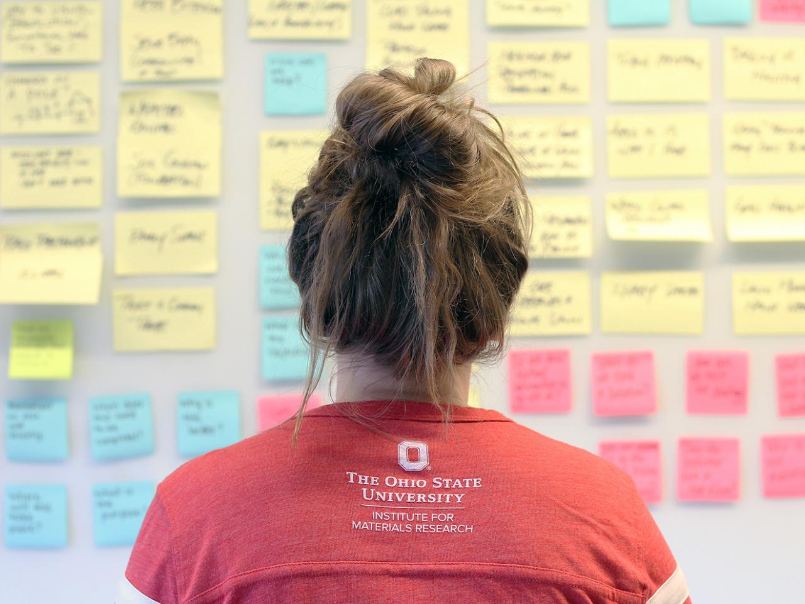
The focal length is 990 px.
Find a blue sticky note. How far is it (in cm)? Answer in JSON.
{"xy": [36, 429], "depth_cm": 120.4}
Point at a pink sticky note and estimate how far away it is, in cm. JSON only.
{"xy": [539, 381], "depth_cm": 121.1}
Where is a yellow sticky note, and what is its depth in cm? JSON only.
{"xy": [659, 215], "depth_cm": 120.6}
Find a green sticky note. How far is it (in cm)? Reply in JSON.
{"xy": [41, 350], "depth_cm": 120.0}
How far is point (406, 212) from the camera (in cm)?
81.0
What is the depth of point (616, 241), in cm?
121.1
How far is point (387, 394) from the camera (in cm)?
84.8
